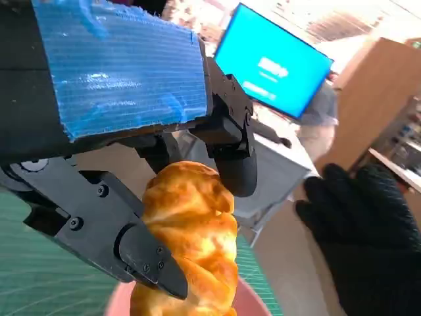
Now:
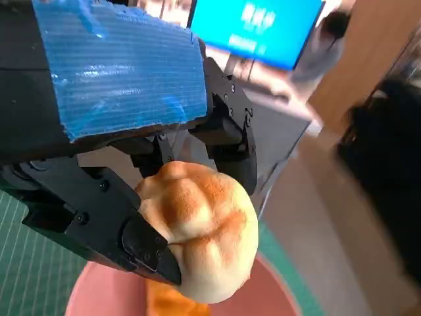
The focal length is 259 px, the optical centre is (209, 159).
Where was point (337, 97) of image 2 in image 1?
[336, 145]
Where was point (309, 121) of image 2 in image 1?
[307, 169]
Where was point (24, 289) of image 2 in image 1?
[51, 293]
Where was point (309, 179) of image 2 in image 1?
[300, 221]
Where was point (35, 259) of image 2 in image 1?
[61, 268]
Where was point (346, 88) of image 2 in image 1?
[345, 138]
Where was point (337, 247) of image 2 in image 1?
[320, 294]
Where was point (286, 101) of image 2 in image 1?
[288, 147]
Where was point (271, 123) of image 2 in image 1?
[272, 166]
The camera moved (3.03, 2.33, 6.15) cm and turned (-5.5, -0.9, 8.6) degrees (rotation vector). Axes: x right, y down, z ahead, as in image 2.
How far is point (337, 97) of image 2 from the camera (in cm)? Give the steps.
Match in image 1: (336, 145)
Lens distortion: small
Corrected for the turn = (336, 145) rotated by (5.5, 0.9, -8.6) degrees = (337, 100)
Shift in y = 100 − 97 = 3 px, too small to triangulate
Estimated depth ≈ 314.3 cm
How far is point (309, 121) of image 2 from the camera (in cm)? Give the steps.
Match in image 1: (307, 169)
Lens distortion: small
Corrected for the turn = (307, 169) rotated by (5.5, 0.9, -8.6) degrees = (311, 129)
Shift in y = 129 − 121 = 8 px, too small to triangulate
Estimated depth ≈ 91.8 cm
